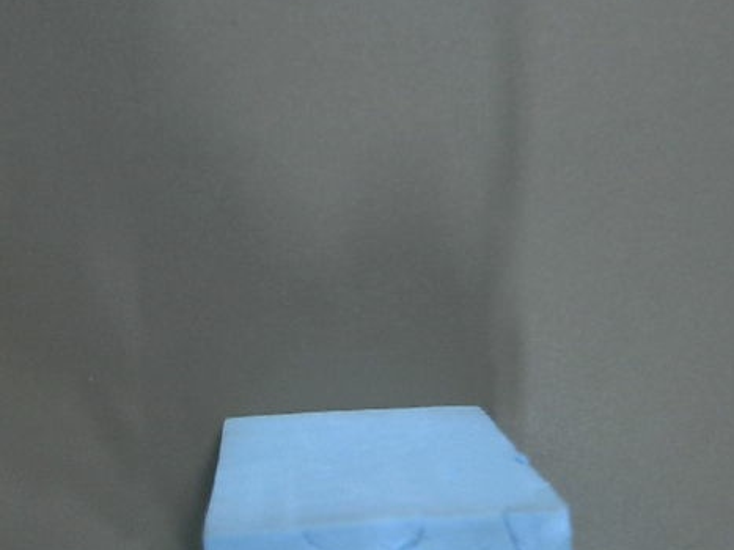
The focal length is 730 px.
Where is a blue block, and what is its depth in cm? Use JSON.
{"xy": [396, 500], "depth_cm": 12.5}
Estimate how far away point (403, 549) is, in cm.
11.6
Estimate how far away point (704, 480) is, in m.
0.187
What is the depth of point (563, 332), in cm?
18.2
